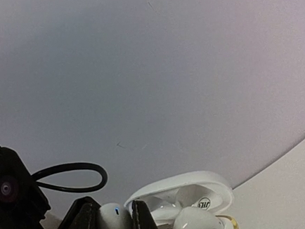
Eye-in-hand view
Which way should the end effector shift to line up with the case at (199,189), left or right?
Right.
